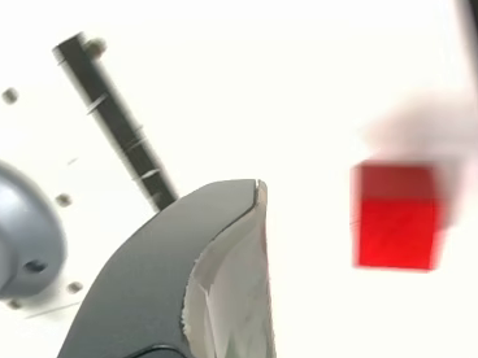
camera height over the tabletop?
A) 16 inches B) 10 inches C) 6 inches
B) 10 inches
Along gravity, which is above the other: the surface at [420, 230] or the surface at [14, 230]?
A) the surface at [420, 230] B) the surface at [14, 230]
A) the surface at [420, 230]
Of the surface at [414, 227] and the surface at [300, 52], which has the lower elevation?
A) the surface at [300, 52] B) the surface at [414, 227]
A) the surface at [300, 52]
